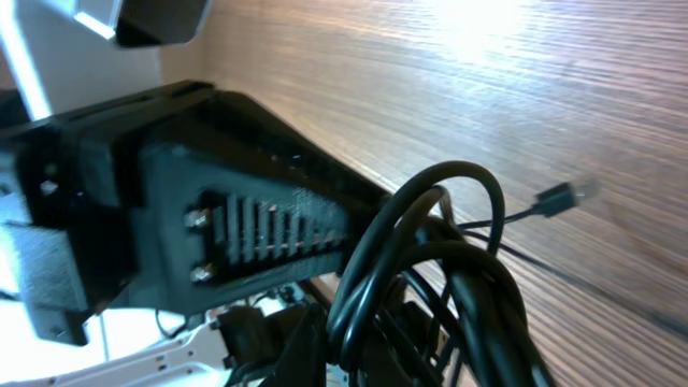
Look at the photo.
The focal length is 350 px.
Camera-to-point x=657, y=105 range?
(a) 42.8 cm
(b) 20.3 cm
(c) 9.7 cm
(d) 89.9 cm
b
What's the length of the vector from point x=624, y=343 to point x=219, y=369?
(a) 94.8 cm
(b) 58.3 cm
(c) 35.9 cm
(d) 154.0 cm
c
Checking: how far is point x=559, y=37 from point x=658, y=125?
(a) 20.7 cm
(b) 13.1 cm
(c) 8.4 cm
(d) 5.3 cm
c
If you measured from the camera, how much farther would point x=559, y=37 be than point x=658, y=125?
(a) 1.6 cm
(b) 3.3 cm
b
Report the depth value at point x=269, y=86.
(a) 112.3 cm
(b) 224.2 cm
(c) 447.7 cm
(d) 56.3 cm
d
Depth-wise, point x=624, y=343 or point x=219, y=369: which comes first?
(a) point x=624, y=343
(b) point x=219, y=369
a
